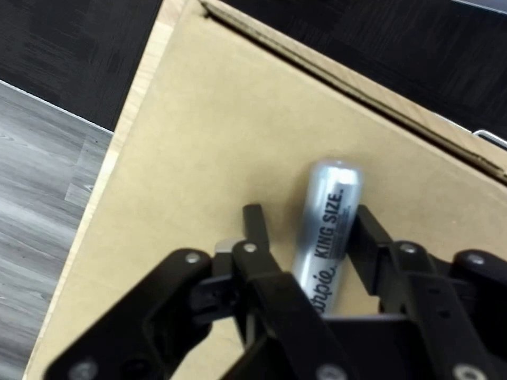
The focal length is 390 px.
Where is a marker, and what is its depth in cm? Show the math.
Position in the image: (329, 221)
Opposite edges: (301, 232), (347, 241)
Span in the image = sqrt((347 - 301)^2 + (241 - 232)^2) = 47 px
Actual span: about 1.9 cm
Depth = focal length * actual span / span in the image = 390 * 1.9 / 47 = 15.8 cm
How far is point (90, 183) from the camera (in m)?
1.203
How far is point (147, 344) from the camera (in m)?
0.086
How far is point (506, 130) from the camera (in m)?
1.128
